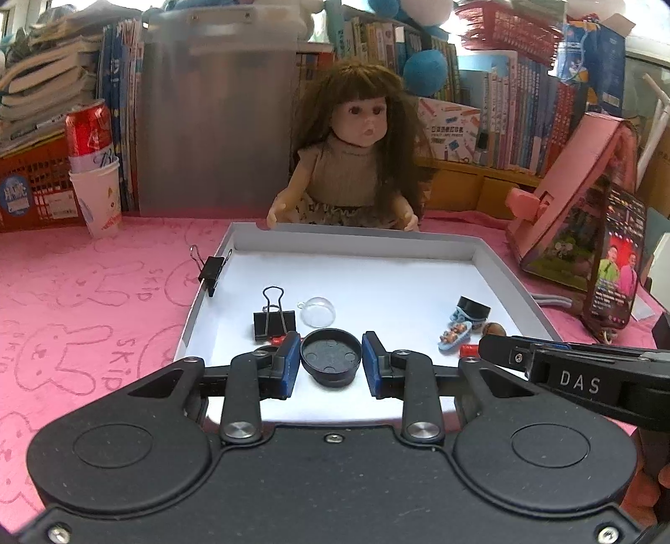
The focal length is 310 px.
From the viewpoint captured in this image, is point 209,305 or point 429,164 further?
point 429,164

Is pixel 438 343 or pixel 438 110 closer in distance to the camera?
pixel 438 343

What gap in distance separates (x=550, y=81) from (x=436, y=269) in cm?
49.6

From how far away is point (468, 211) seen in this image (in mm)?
495

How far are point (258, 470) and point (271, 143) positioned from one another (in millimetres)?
427

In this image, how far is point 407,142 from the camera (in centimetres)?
36.2

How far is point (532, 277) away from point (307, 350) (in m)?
0.35

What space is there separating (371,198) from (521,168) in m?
0.37

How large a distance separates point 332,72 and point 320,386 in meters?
0.32

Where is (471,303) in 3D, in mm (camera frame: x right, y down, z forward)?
(128, 37, 271)

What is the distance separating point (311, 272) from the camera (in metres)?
0.32

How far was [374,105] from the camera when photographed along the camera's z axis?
320 mm

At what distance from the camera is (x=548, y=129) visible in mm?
491

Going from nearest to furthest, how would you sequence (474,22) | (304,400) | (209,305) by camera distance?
(304,400)
(209,305)
(474,22)

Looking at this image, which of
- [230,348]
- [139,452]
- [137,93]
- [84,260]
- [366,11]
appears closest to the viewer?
[139,452]

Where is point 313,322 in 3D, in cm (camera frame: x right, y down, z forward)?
(-1.7, 5.0, 26.1)

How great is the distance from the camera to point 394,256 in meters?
0.36

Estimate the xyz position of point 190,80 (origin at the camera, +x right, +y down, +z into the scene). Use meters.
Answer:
(-0.200, -0.256, 0.350)

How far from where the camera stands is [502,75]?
1.348 feet

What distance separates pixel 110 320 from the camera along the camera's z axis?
227mm

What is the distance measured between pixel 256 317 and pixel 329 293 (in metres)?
0.08

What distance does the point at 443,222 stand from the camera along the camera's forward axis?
0.48 metres

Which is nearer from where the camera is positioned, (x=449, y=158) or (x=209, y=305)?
(x=209, y=305)
